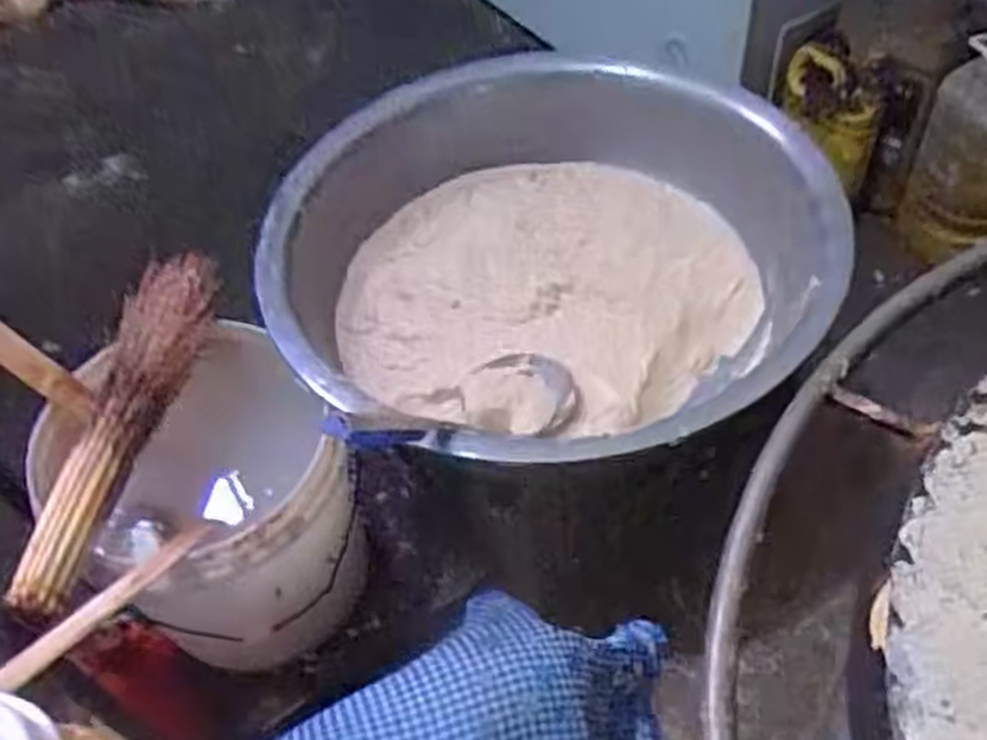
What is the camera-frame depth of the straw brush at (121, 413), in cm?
78.7
